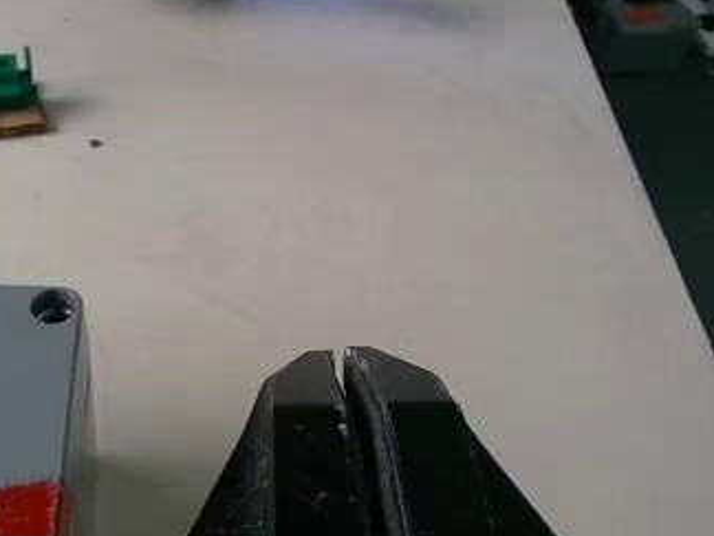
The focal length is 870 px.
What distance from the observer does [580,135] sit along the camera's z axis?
0.982 ft

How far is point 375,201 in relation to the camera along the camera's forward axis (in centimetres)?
25.7

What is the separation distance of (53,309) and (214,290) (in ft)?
0.25

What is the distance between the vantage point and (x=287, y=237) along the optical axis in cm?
24.1

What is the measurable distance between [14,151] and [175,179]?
0.156 feet

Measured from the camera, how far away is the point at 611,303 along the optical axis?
0.25 m

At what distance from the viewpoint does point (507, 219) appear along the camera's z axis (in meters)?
0.26

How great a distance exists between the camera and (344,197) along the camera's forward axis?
0.841 ft

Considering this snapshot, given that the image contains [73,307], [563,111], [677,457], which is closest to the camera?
[73,307]

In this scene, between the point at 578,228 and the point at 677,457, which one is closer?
the point at 677,457

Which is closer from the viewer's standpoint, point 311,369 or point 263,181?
point 311,369

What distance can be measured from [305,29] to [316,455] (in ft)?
0.84

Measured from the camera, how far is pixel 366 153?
0.889 ft

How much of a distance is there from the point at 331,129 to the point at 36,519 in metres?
0.18

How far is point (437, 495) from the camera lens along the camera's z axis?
0.225ft

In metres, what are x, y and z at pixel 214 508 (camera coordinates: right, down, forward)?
(-0.012, 0.020, 0.072)

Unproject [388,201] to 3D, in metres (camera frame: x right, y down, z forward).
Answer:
(0.009, -0.019, 0.259)

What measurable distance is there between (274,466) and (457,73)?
0.26 m

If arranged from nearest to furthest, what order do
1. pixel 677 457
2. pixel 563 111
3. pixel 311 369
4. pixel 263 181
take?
pixel 311 369, pixel 677 457, pixel 263 181, pixel 563 111

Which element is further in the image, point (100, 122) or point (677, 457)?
point (100, 122)

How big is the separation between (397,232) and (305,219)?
2.7 centimetres

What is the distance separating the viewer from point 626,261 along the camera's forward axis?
262 mm

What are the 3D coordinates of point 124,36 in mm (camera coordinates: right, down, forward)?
(-78, -77, 287)
